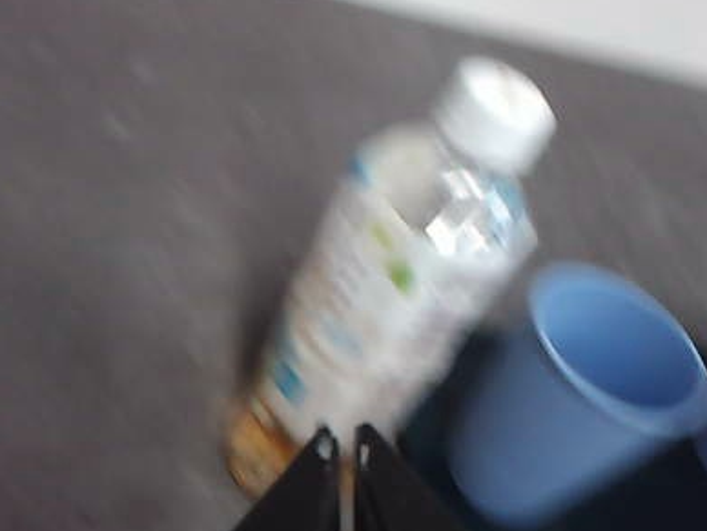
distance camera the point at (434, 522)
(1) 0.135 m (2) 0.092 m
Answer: (2)
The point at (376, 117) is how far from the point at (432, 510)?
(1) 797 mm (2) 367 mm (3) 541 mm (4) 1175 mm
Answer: (3)
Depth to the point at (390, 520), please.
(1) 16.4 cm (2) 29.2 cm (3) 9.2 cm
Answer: (3)
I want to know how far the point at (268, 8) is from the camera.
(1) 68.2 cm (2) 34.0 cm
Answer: (1)
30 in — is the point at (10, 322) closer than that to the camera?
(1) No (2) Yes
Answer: (2)
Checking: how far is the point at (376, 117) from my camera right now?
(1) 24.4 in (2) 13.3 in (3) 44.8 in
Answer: (1)
